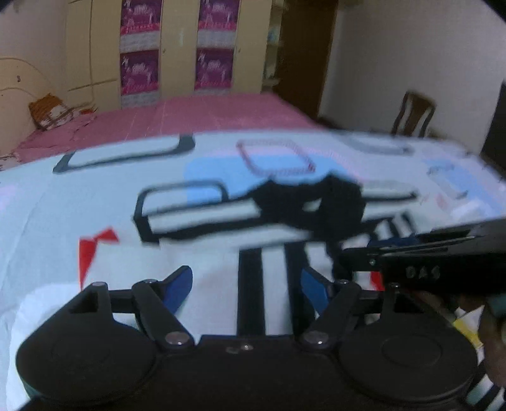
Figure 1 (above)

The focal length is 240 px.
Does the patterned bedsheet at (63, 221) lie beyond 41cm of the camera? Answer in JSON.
{"answer": false}
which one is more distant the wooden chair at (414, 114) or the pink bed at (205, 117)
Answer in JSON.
{"answer": "wooden chair"}
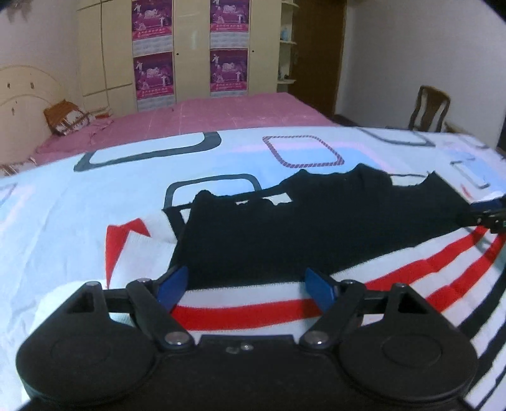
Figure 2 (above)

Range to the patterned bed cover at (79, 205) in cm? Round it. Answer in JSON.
{"answer_cm": 21}
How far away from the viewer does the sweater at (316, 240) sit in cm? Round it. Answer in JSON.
{"answer_cm": 18}
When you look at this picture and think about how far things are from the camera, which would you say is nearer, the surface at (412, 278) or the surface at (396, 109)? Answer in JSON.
{"answer": "surface at (412, 278)"}
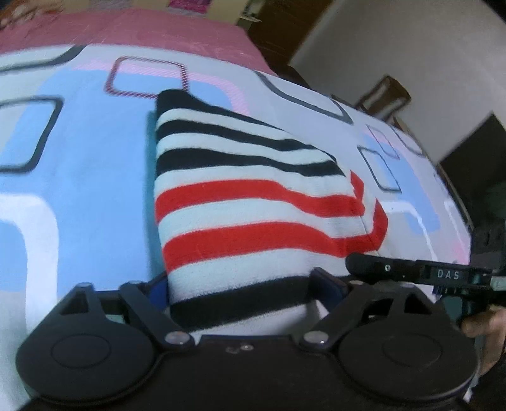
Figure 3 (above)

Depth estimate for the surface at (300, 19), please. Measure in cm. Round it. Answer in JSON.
{"answer_cm": 215}
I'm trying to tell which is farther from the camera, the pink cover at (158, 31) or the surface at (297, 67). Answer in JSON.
{"answer": "surface at (297, 67)"}
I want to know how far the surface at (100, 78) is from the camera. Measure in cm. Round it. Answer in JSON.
{"answer_cm": 19}
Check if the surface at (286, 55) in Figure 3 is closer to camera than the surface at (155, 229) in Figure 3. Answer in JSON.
{"answer": false}
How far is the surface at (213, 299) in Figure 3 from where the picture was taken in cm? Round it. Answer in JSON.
{"answer_cm": 12}
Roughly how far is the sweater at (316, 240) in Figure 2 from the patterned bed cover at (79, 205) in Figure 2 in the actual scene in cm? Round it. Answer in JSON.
{"answer_cm": 24}
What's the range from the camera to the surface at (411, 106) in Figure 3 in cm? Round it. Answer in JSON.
{"answer_cm": 159}
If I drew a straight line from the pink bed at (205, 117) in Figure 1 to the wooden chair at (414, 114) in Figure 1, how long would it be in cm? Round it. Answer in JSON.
{"answer_cm": 202}
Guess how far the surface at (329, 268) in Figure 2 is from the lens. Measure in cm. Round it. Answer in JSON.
{"answer_cm": 16}
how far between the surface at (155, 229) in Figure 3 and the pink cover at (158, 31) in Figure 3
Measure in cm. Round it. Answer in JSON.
{"answer_cm": 123}
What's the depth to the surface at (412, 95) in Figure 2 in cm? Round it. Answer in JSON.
{"answer_cm": 180}
